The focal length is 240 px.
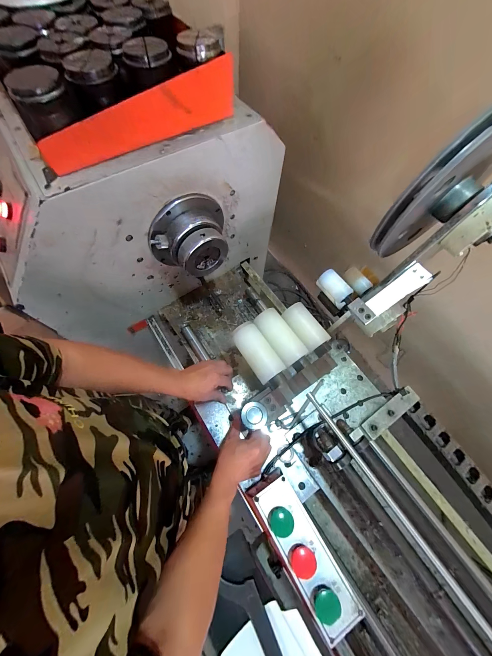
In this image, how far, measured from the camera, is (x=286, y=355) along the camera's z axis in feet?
1.65

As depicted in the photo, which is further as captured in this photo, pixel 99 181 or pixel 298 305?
pixel 298 305

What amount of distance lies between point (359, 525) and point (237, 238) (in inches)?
28.82

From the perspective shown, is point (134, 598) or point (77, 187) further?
point (77, 187)

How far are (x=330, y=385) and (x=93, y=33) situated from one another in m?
0.79

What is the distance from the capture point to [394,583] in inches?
18.17

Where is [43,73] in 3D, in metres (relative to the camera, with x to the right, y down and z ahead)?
(-0.270, -0.341, 0.315)

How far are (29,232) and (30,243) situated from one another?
0.74 inches

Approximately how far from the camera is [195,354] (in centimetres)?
69.5

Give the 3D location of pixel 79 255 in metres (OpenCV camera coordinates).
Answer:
(-0.320, -0.143, 0.463)

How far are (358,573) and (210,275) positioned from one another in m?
0.83

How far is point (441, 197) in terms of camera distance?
1.136 feet

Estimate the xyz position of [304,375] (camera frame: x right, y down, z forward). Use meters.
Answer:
(0.118, 0.092, 0.490)

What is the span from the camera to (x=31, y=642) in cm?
15.3

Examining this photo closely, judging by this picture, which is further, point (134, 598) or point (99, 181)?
point (99, 181)

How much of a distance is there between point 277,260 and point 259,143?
41.61 inches

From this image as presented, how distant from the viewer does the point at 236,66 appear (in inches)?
33.86

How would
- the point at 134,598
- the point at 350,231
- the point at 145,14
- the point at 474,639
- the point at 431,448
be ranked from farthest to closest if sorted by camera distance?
the point at 350,231
the point at 431,448
the point at 145,14
the point at 474,639
the point at 134,598

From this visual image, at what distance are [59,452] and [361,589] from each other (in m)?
0.68

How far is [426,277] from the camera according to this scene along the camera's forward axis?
0.40m

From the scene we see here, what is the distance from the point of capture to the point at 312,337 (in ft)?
1.65

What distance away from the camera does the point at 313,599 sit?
39.0 cm

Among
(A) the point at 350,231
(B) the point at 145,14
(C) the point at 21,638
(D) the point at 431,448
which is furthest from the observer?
(A) the point at 350,231
